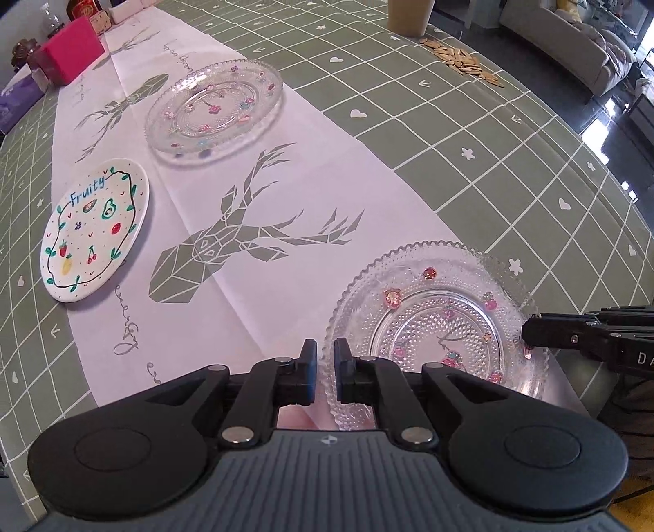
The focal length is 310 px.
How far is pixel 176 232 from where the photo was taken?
0.217 m

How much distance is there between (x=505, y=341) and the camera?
0.591 ft

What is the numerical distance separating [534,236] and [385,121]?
16.5 centimetres

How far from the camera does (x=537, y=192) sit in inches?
8.76

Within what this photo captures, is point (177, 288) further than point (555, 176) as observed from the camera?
No

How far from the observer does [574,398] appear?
16.0 cm

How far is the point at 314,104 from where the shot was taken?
26.2cm

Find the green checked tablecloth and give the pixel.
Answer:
(469, 163)

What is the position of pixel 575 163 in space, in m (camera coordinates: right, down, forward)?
(0.273, -0.120, 0.237)

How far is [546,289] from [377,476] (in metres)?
0.217

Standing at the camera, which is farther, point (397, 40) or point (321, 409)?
point (397, 40)

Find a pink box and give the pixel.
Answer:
[73,51]

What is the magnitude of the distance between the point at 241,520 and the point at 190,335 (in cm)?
17.3

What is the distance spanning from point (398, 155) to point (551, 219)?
14.8 centimetres

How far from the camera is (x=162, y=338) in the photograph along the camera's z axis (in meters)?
0.188

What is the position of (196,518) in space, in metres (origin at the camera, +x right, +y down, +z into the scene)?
(-0.021, 0.040, 0.034)

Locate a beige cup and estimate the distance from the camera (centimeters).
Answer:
[408, 16], 28.9 centimeters

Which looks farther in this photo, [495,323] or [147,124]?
[147,124]

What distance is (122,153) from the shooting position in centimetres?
25.7

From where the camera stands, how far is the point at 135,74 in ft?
1.057
